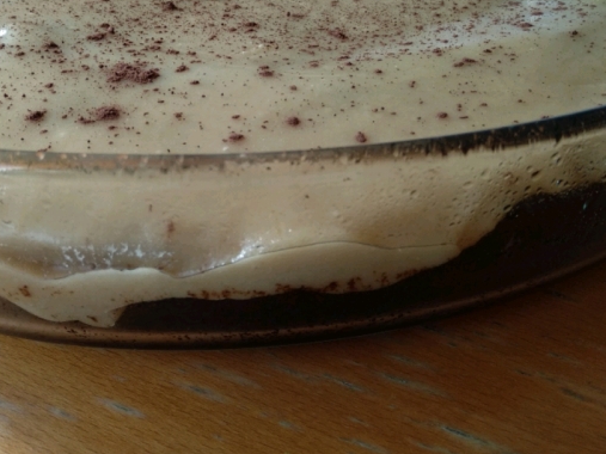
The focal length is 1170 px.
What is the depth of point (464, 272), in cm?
31.5
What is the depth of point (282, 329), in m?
0.316
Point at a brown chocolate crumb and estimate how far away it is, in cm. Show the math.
Position in the image: (133, 73)
Edges: (109, 73), (159, 74)
Size in pixels = sqrt((159 - 109)^2 + (74 - 73)^2) = 50 px
Physical size: about 1.7 cm
Depth = focal length * physical size / size in pixels = 1170 * 1.7 / 50 = 39.8 cm
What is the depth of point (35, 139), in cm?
36.7
